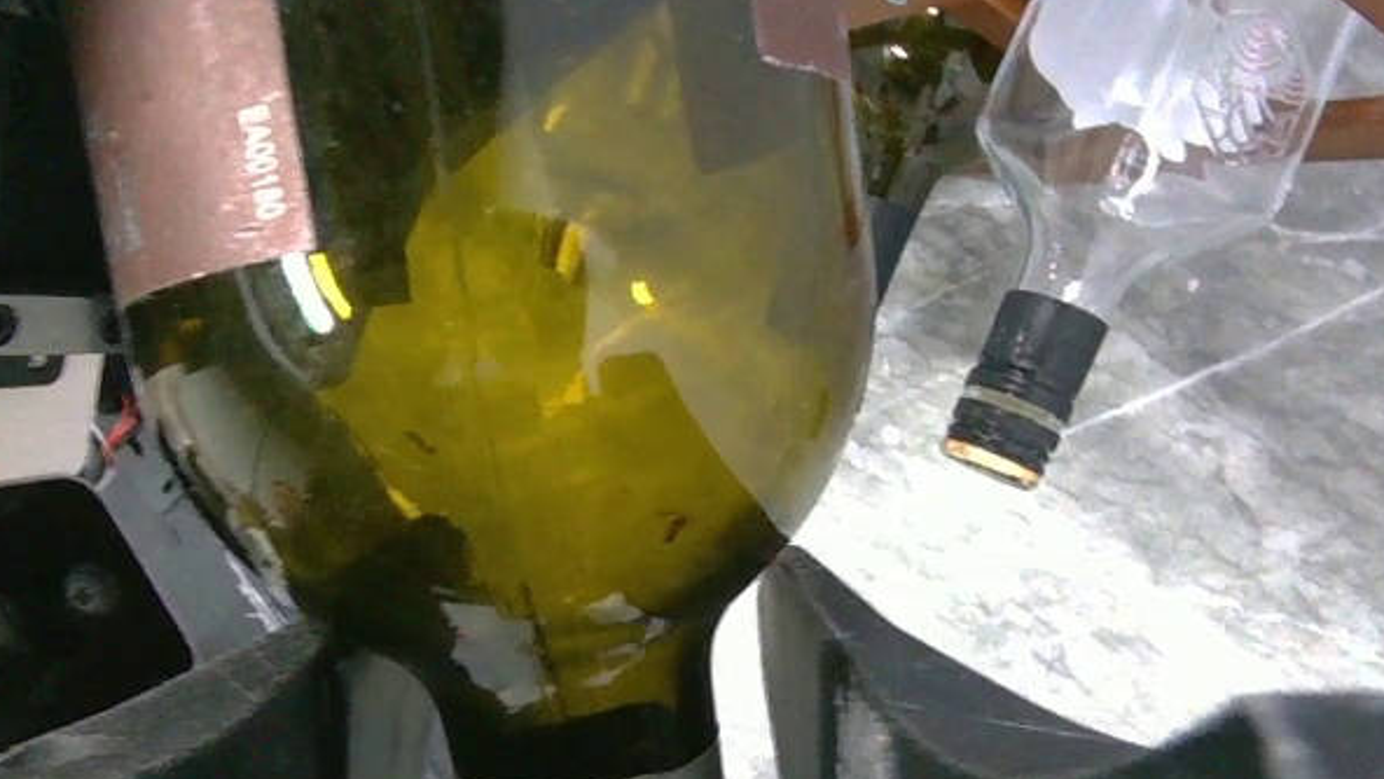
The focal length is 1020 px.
Question: The black cap: how wide?
Answer: About 27 millimeters.

Question: Need to know how long the black cap is before moving on.
Answer: About 49 millimeters.

